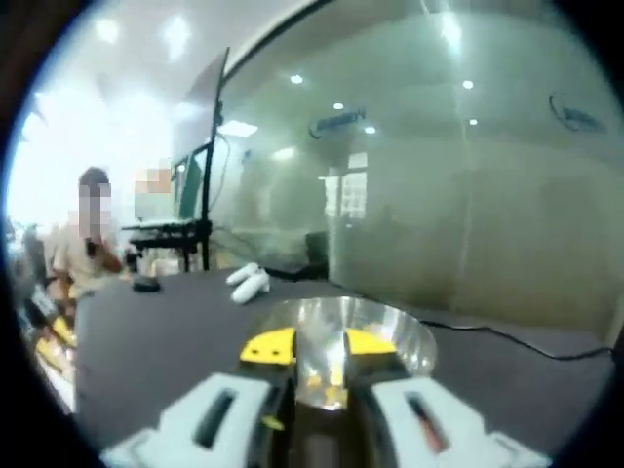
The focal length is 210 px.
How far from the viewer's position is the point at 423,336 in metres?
0.185

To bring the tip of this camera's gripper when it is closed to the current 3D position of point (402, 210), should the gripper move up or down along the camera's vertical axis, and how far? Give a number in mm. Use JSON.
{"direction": "up", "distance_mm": 121}

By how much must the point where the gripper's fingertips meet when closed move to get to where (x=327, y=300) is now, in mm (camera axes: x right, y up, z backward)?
(-3, -33, -143)

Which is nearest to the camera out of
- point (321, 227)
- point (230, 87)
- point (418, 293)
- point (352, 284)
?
point (418, 293)

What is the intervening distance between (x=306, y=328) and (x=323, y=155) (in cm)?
56.1

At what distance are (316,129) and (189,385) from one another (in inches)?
30.09

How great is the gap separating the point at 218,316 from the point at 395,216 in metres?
0.478

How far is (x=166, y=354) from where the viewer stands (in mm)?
202

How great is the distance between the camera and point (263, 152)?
87.2cm

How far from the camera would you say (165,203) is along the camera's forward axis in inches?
100.11

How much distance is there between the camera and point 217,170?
120.1cm

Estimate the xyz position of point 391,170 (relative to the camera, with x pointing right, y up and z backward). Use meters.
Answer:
(0.185, 0.174, -0.500)

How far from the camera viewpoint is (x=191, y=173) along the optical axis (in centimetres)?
64.3

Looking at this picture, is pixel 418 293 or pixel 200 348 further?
pixel 418 293

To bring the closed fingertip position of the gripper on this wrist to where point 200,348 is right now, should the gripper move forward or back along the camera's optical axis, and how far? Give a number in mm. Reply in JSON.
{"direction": "forward", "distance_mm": 117}

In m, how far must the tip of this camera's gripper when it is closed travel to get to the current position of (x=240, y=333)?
0.264

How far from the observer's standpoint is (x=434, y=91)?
0.373 m

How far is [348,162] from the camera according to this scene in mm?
590

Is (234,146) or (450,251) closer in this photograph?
(450,251)

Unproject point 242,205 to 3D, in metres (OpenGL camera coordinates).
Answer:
(-0.421, 0.164, -1.029)

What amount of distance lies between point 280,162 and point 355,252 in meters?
0.480

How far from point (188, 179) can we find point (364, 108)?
658 mm

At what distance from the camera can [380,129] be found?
503 mm

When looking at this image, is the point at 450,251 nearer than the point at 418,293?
Yes

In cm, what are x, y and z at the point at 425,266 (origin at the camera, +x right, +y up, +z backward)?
(25.8, -7.6, -45.7)

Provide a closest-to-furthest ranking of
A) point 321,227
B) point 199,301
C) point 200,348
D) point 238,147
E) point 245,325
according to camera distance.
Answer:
point 200,348 → point 245,325 → point 199,301 → point 321,227 → point 238,147

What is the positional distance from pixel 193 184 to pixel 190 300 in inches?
20.17
